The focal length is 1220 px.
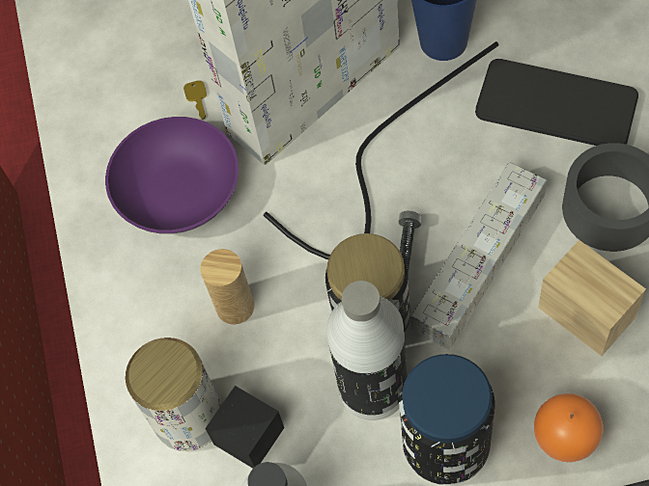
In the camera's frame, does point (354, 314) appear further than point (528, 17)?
No

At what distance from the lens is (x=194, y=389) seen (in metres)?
1.033

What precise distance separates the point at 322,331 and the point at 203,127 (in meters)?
0.250

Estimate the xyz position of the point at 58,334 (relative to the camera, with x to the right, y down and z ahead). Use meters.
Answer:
(-0.485, 0.166, 2.251)

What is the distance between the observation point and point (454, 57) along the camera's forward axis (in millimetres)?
1305

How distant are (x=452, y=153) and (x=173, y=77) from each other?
12.41 inches

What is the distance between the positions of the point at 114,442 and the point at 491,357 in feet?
1.183

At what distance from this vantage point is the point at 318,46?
118.9 cm

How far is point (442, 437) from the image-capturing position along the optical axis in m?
0.984

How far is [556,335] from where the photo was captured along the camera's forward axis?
1155 millimetres

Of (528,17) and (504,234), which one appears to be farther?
(528,17)

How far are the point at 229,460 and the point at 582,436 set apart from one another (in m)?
0.321

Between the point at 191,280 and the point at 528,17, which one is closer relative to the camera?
the point at 191,280

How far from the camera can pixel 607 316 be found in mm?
1089

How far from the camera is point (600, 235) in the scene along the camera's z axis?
3.827ft

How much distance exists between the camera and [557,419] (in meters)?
1.061

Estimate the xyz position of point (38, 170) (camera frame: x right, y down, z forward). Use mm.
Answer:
(-560, -143, 2415)
